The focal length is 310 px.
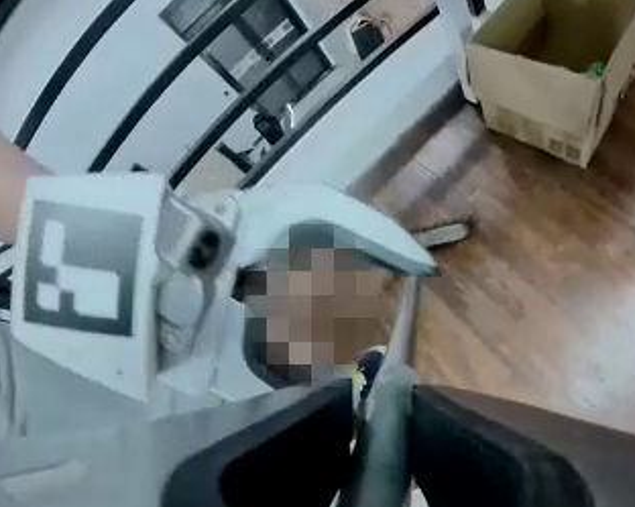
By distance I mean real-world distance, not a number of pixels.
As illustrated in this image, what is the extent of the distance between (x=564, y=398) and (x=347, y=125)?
0.91m

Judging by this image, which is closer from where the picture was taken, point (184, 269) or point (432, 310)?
point (184, 269)

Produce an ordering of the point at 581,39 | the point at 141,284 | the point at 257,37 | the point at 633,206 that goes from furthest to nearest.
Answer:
the point at 257,37 → the point at 581,39 → the point at 633,206 → the point at 141,284

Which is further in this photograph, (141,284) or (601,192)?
(601,192)

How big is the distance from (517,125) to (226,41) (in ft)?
18.40

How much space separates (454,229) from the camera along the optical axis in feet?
2.23

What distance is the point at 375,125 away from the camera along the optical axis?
858mm

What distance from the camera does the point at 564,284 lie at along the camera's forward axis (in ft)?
1.72

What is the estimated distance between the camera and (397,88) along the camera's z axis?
2.748 feet

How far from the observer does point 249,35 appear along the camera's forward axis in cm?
475.3

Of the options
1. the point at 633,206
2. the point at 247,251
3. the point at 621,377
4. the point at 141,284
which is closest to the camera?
the point at 141,284

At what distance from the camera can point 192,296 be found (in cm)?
14.4

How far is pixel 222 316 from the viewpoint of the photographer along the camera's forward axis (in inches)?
6.26

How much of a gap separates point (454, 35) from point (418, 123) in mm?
312

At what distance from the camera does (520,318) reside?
1.854ft

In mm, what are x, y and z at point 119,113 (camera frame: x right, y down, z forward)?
(-3160, -2085, 4294)

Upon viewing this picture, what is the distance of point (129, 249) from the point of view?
12.9 centimetres

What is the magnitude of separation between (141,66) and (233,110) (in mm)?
4924

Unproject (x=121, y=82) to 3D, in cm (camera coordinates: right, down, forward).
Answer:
(-308.5, -248.5, 407.6)

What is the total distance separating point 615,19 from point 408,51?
2.096 ft

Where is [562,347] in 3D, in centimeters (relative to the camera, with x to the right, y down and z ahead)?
(49.4, 20.5, 49.5)

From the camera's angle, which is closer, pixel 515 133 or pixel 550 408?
pixel 550 408

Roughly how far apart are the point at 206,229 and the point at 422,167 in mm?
796
